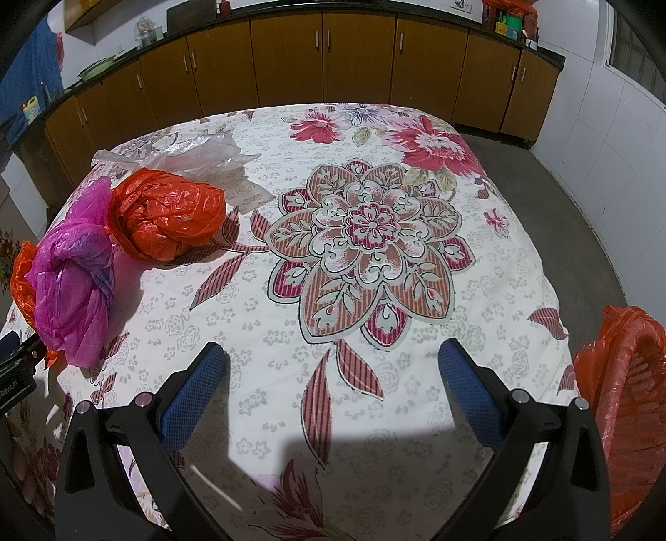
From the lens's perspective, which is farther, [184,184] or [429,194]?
[429,194]

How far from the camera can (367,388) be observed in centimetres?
10.1

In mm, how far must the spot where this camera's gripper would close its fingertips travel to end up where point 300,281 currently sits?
36

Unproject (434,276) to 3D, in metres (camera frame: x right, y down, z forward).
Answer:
(0.056, 0.003, 0.133)

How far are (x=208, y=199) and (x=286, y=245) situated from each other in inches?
2.09

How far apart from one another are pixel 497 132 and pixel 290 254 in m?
1.87

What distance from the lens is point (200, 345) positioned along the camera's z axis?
111mm

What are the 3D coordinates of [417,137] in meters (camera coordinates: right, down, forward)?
(0.087, -0.135, 0.227)

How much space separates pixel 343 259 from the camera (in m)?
0.14

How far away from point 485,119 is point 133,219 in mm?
1839

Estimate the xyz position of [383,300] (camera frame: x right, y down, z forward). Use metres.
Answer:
(0.025, 0.015, 0.125)

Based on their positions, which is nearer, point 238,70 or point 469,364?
point 469,364

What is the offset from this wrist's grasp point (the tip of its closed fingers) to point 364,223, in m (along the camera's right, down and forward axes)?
(0.019, -0.065, 0.027)

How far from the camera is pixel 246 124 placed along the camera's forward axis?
0.809 feet

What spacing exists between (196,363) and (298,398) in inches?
1.76

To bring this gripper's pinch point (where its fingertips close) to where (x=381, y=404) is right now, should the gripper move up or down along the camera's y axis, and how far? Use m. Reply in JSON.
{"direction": "down", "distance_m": 0.020}

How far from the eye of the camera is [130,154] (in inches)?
9.69

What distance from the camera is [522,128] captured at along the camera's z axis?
1.21 m

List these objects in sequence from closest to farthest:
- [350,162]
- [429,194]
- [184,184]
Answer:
1. [184,184]
2. [429,194]
3. [350,162]

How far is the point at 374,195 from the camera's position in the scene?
173 millimetres

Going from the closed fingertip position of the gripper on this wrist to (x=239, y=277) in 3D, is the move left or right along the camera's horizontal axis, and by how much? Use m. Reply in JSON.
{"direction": "left", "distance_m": 0.052}

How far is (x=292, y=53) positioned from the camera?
98.0 cm

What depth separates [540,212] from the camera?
93.5 centimetres

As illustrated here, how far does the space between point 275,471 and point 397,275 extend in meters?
0.11

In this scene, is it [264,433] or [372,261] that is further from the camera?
[372,261]

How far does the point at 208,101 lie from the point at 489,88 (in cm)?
170.1

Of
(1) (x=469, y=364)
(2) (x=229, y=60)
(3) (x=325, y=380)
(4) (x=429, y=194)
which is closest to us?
(1) (x=469, y=364)
